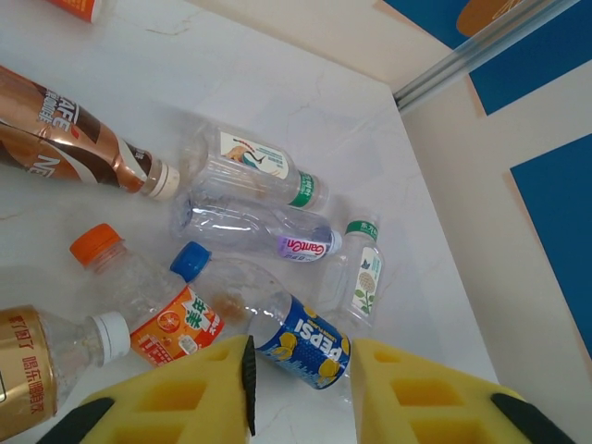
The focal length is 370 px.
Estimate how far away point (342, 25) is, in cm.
55.8
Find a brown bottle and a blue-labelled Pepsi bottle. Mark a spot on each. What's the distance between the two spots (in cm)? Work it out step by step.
Brown bottle: at (65, 139), depth ~ 24.0 cm
Blue-labelled Pepsi bottle: at (301, 338), depth ~ 30.2 cm
Offset across the image ~ 21.9 cm
Depth offset = 30.2 - 24.0 = 6.2 cm
Straight-line distance = sqrt(offset across the image**2 + depth offset**2) = sqrt(21.9**2 + 6.2**2) = 22.8 cm
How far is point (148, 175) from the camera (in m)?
0.29
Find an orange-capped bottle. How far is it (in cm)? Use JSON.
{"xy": [148, 301], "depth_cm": 23.9}
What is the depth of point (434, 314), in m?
0.55
